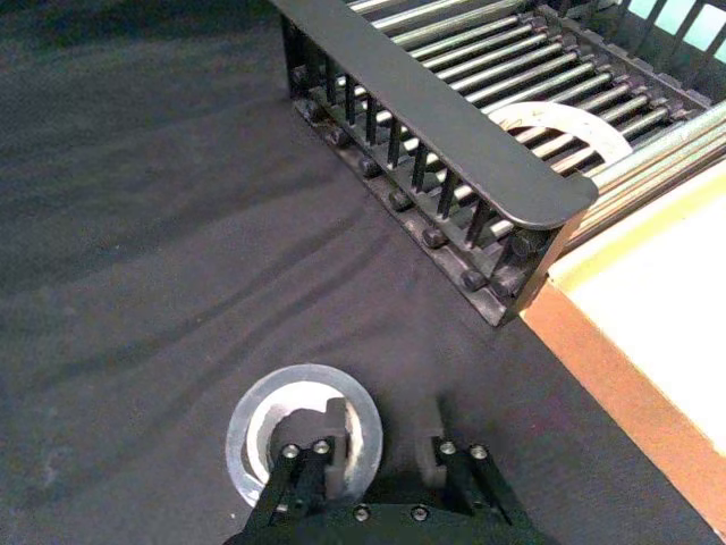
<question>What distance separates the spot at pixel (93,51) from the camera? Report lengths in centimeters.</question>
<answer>Around 35.6 centimeters</answer>
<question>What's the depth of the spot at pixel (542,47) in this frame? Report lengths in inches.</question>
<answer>Around 14.2 inches</answer>
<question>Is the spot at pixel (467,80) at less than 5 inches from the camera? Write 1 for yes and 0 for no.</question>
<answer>0</answer>
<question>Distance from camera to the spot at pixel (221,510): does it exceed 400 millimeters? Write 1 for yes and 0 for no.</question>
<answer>0</answer>
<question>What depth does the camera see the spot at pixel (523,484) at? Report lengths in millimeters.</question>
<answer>Around 184 millimeters</answer>
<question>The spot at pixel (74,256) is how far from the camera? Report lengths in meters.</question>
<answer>Around 0.245 meters</answer>
